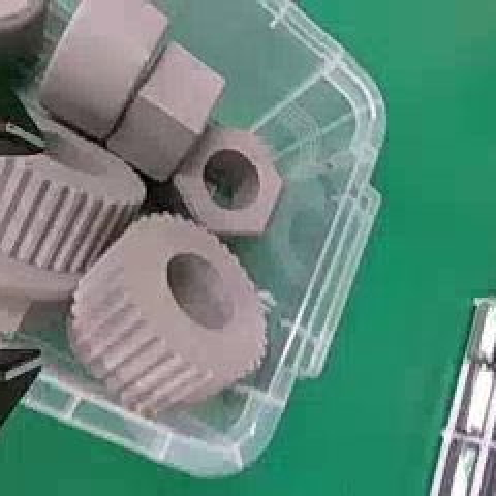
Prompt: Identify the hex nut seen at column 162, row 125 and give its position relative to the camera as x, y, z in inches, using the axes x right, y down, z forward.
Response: (-1.8, -3.3, 11.6)

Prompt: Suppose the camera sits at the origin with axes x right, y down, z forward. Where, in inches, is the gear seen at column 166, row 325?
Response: (-1.3, 1.4, 8.7)

